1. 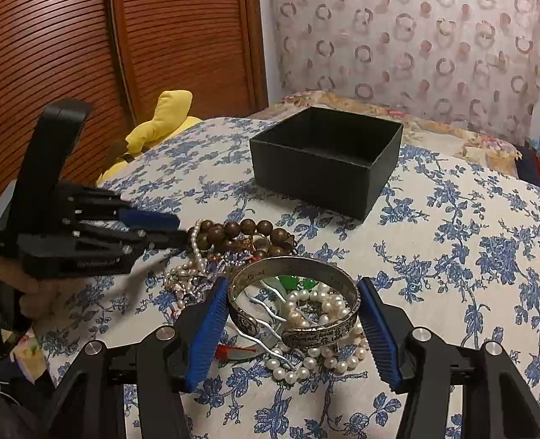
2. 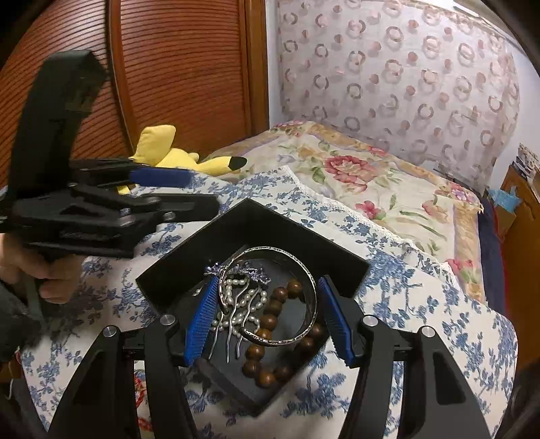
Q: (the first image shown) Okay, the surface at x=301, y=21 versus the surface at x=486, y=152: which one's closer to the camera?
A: The surface at x=486, y=152.
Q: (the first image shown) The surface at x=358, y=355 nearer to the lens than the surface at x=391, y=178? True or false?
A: True.
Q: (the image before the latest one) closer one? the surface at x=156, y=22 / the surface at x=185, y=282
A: The surface at x=185, y=282.
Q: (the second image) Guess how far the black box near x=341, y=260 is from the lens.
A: 5.9 inches.
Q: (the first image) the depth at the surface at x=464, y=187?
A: 9.8 inches.
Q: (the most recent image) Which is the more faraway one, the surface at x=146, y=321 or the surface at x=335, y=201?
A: The surface at x=335, y=201.
